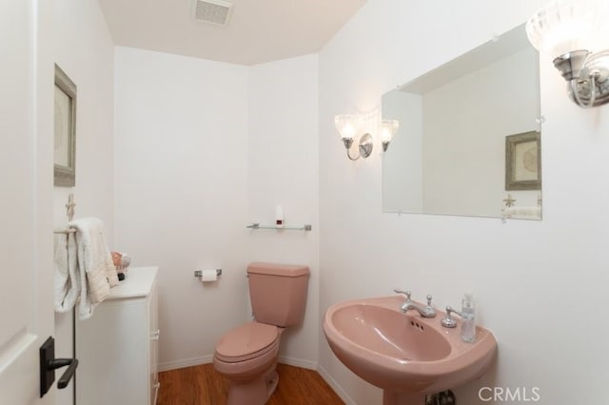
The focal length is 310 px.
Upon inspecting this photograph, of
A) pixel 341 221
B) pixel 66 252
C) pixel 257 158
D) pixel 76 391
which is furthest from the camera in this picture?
pixel 257 158

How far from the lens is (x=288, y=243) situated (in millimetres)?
2520

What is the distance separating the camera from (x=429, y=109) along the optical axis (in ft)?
4.76

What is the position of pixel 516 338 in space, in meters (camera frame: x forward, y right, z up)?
(1.03, 0.70, -0.45)

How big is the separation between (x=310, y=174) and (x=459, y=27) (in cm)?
146

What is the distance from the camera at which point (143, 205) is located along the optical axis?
93.4 inches

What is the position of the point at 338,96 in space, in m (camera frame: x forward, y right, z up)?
(2.18, 0.24, 0.74)

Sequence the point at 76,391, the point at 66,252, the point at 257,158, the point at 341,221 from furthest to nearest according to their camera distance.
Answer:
1. the point at 257,158
2. the point at 341,221
3. the point at 76,391
4. the point at 66,252

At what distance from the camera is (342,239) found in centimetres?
214

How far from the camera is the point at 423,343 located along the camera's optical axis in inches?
48.4

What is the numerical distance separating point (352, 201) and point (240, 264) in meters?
1.18

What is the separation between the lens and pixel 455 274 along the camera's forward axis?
4.12 feet

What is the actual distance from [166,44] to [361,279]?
85.4 inches

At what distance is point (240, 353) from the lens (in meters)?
1.84

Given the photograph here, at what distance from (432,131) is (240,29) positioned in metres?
1.50

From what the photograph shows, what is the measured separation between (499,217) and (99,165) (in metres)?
2.12

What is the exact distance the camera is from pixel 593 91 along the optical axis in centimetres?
80

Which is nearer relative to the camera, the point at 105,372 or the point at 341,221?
the point at 105,372

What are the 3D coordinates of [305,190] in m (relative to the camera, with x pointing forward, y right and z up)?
(2.50, 0.01, 0.10)

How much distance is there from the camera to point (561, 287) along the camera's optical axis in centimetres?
91

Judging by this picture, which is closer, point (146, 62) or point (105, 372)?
point (105, 372)

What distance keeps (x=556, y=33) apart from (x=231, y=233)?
2.31 m
